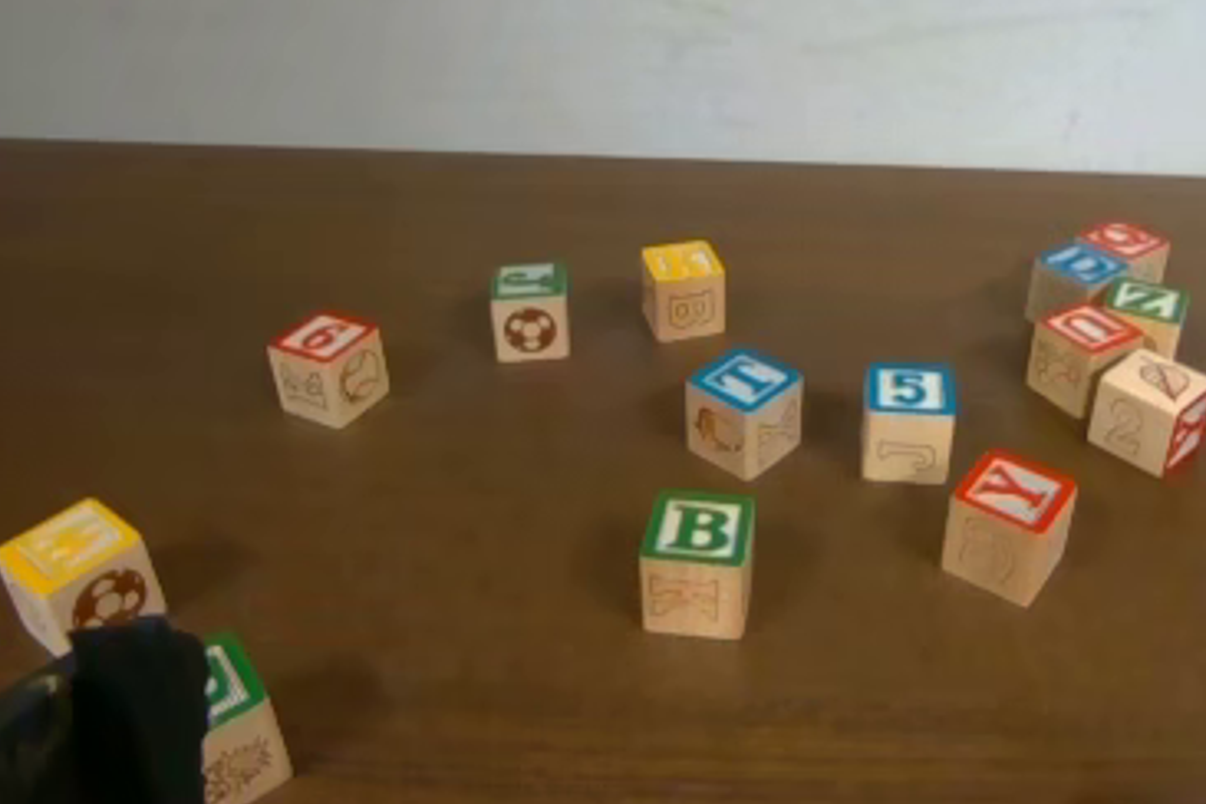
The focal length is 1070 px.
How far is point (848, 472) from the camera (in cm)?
38.4
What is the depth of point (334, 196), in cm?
58.9
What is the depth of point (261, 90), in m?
0.629
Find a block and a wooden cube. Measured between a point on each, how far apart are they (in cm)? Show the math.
Block: at (1013, 502), depth ≈ 32.5 cm
Wooden cube: at (77, 568), depth ≈ 30.0 cm
Difference in the image plane ≈ 27.1 cm
Depth difference = 32.5 - 30.0 = 2.5 cm
Distance = √(difference in the image plane² + depth difference²) = √(27.1² + 2.5²) = 27.2 cm
